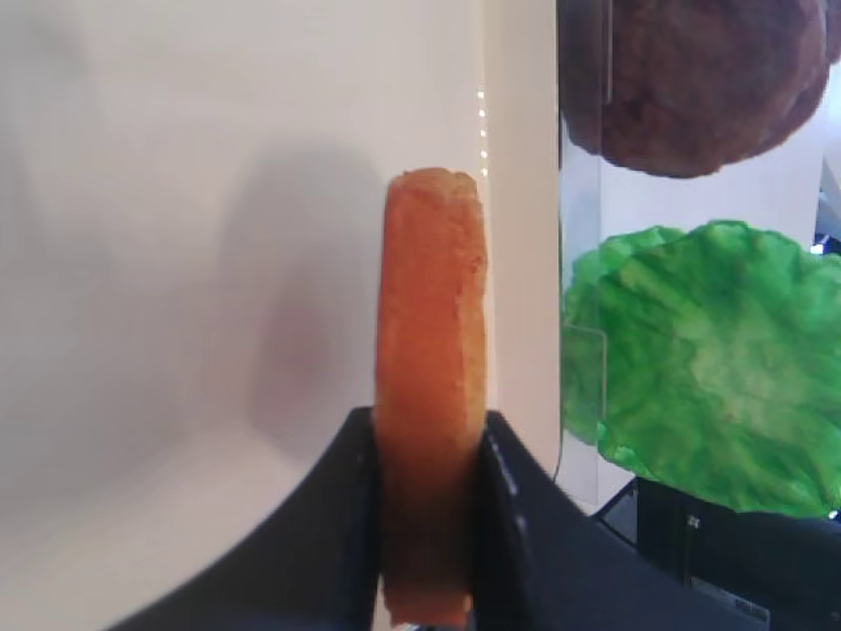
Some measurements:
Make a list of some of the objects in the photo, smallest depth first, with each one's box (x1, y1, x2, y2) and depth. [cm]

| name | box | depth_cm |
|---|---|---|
| clear plastic container | [557, 0, 841, 510] | 20.9 |
| dark brown round object | [560, 0, 841, 177] | 21.0 |
| green lettuce | [562, 221, 841, 517] | 25.7 |

